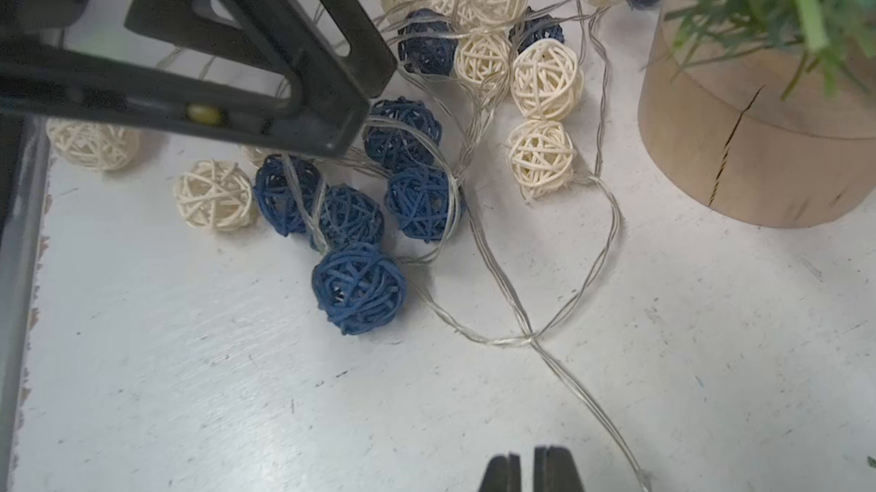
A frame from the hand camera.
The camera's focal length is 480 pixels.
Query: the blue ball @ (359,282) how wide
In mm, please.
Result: 29 millimeters
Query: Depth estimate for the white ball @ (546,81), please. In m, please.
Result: 0.211 meters
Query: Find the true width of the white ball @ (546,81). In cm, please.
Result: 3.1 centimeters
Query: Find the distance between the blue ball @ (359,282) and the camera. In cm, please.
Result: 16.3 centimeters
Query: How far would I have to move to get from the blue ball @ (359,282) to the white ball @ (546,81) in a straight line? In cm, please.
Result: 11.2 centimeters
